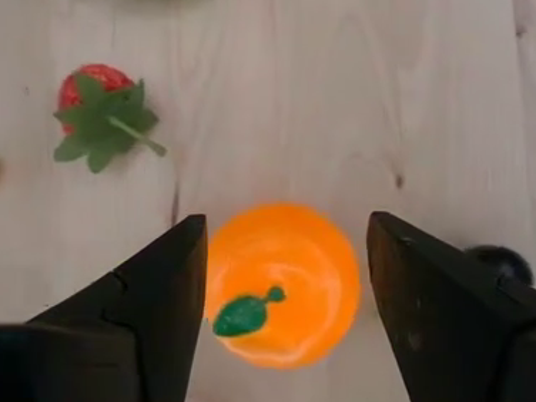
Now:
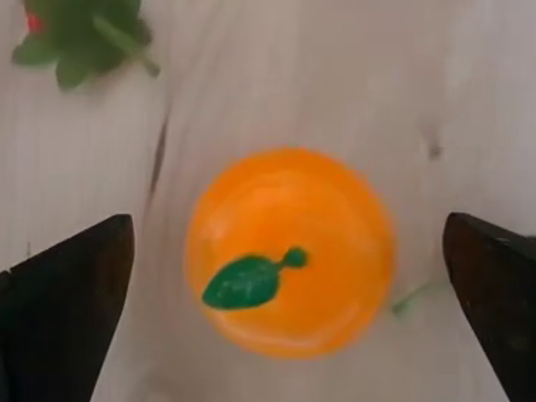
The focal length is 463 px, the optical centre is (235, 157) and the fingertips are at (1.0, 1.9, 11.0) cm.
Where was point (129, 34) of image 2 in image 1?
[137, 125]
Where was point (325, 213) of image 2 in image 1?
[296, 257]
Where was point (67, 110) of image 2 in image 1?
[99, 184]
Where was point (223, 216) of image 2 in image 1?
[224, 264]
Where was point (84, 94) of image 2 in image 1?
[111, 171]
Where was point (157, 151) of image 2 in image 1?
[172, 209]
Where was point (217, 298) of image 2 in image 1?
[223, 329]
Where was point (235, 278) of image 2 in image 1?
[235, 313]
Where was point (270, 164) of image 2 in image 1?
[256, 220]
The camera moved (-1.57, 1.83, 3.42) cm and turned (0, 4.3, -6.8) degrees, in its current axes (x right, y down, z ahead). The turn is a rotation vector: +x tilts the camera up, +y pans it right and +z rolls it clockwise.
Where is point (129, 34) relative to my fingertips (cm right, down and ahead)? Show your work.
In image 1: (137, 125)
Lens distortion: small
Corrected for the turn = (137, 125) rotated by (0, -4.3, 6.8) degrees = (105, 111)
Parallax in y = 111 - 34 = 77 px
Pixels from centre = 111 - 157 = -46 px
Depth = (focal length * move down - pixels from centre * move ahead) / parallax = (463 * 1.83 - (-46) * 3.42) / 77 = (847.29 - (-157.32)) / 77 = 1004.61 / 77 = 13.0 cm
Right of the camera = (x - centre x) * depth / focal length = (129 - 235) * 13.0 / 463 = -3.0 cm
Down from the camera = (y - centre y) * depth / focal length = (34 - 157) * 13.0 / 463 = -3.5 cm
Offset = (right, down, depth) - fingertips = (-3.0, -3.5, 13.0) - (1.0, 1.9, 11.0) = (-4.0, -5.4, 2.0) cm
Between the fingers? no
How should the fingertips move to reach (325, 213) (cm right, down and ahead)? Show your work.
In image 1: (296, 257)
Lens distortion: small
Corrected for the turn = (296, 257) rotated by (0, -4.3, 6.8) degrees = (249, 261)
Parallax in x = 249 - 325 = -76 px
Pixels from centre = 249 - 235 = 14 px
Depth = (focal length * move right - pixels from centre * move ahead) / parallax = (463 * (-1.57) - 14 * 3.42) / (-76) = (-726.91 - 47.88) / (-76) = -774.79 / (-76) = 10.2 cm
Right of the camera = (x - centre x) * depth / focal length = (325 - 235) * 10.2 / 463 = 2.0 cm
Down from the camera = (y - centre y) * depth / focal length = (213 - 157) * 10.2 / 463 = 1.2 cm
Offset = (right, down, depth) - fingertips = (2.0, 1.2, 10.2) - (1.0, 1.9, 11.0) = (1.0, -0.7, -0.8) cm
Between the fingers? yes
